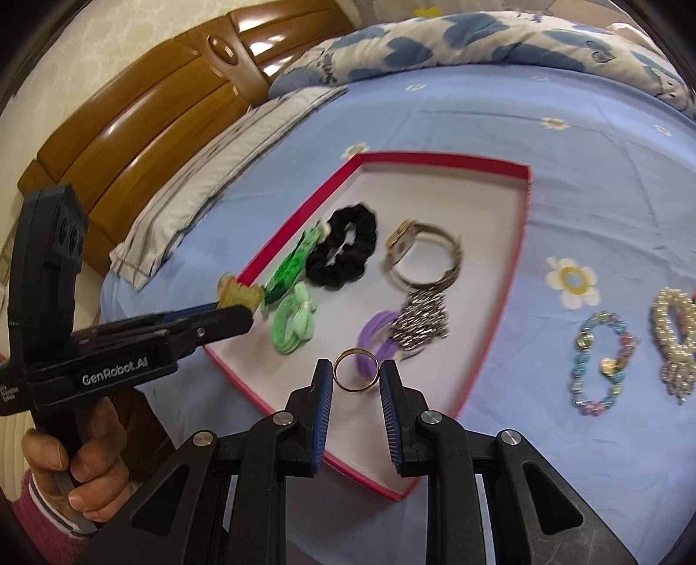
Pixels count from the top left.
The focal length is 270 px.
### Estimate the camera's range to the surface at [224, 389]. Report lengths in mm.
202mm.

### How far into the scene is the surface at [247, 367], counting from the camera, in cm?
20.7cm.

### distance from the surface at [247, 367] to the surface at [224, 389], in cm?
3.0cm.

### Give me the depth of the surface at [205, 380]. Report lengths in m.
0.215m.

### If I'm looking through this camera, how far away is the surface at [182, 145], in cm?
66.2cm.

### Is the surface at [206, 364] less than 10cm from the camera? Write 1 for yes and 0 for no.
0

